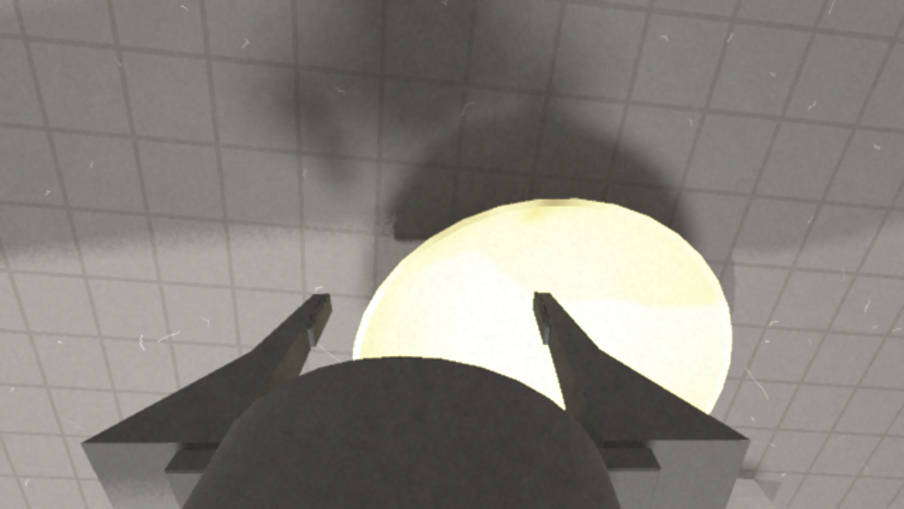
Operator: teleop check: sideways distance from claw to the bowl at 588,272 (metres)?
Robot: right: 0.079 m
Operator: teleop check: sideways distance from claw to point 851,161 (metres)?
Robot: right: 0.205 m
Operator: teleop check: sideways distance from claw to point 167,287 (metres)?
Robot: left: 0.144 m
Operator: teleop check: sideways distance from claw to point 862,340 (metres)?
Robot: right: 0.250 m
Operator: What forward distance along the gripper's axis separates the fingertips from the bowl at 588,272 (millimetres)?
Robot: 58 mm
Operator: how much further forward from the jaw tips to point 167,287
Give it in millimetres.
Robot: 55 mm
